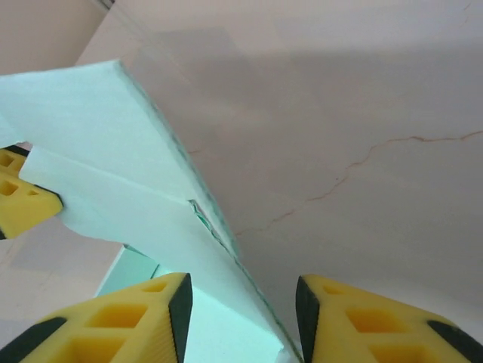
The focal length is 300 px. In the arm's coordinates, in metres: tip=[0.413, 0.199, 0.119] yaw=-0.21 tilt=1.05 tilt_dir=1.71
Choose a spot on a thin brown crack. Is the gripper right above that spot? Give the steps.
Thin brown crack: pixel (466, 136)
Where the gripper would land: (334, 312)
Error right in the image ≈ 0.092 m
Error up in the image ≈ 0.092 m
Image right, in the arm's axes = (cos(yaw), sin(yaw)) = (cos(-0.21), sin(-0.21)) = (0.978, -0.208)
Image up, in the arm's axes = (-sin(yaw), cos(yaw)) = (0.208, 0.978)
Move = error right * image right + error up * image up = 0.092 * (0.978, -0.208) + 0.092 * (0.208, 0.978) = (0.109, 0.071) m
Target = tip + move = (0.413, 0.199) + (0.109, 0.071) = (0.522, 0.270) m
Length of the move = sqrt(0.109^2 + 0.071^2) = 0.130 m
Lined up (within 0.02 m)? 0.130 >= 0.02, so no
